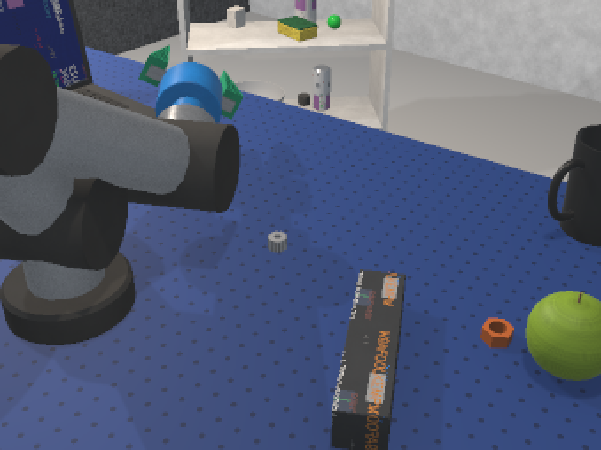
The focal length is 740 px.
Along the viewing direction, how far away is the box at <369, 364> in centimetres? Tell me briefly.
Answer:
Estimated at 60.8 centimeters.
Between pixel <91, 55> and the nut at <497, 333>, which is at greater depth? Tell me briefly.
Answer:
It's pixel <91, 55>.
How far off is pixel <337, 424> from whoever took this picture in centimetres? Tell me briefly.
Answer:
57.3 centimeters from the camera.
Pick the nearer of pixel <156, 261> and pixel <13, 38>. Tell me briefly.
Answer:
I'd say pixel <156, 261>.
Tell me which of pixel <2, 153> and pixel <151, 225> sits nearer to the lens. Tell me briefly.
Answer:
Pixel <2, 153>, it seems.
Between the nut at <497, 333> and the box at <369, 364>, how far is it in centimetres? Tell me briefly.
Answer:
They're about 14.1 centimeters apart.
What's the camera's distance to pixel <561, 323> in centimetres? Tell me briefly.
Answer:
Looks like 61.2 centimeters.
